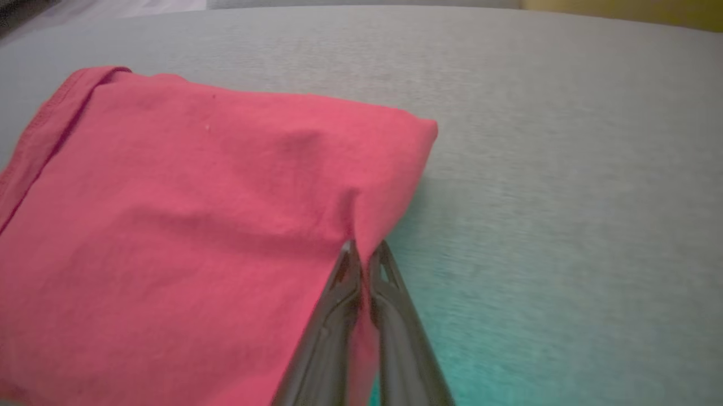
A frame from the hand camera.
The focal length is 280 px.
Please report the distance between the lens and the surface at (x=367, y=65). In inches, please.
8.5 inches
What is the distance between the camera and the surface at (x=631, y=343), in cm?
11.1 centimetres
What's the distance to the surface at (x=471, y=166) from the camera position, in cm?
15.6 centimetres
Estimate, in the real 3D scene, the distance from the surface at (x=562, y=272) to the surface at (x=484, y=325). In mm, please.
45 millimetres
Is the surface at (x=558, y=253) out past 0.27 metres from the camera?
no
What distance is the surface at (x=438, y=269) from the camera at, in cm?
13.0 centimetres
